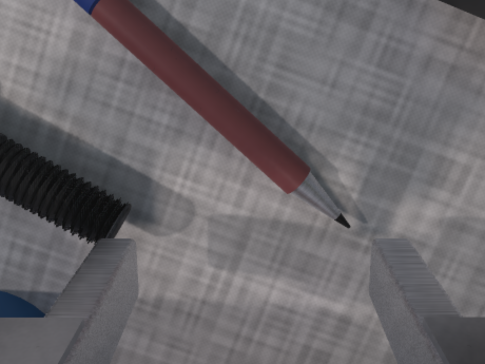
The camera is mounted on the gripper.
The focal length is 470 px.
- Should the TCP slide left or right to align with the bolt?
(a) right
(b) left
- (b) left
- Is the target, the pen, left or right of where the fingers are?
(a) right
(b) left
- (b) left
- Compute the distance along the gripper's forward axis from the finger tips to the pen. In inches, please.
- 0.5 inches
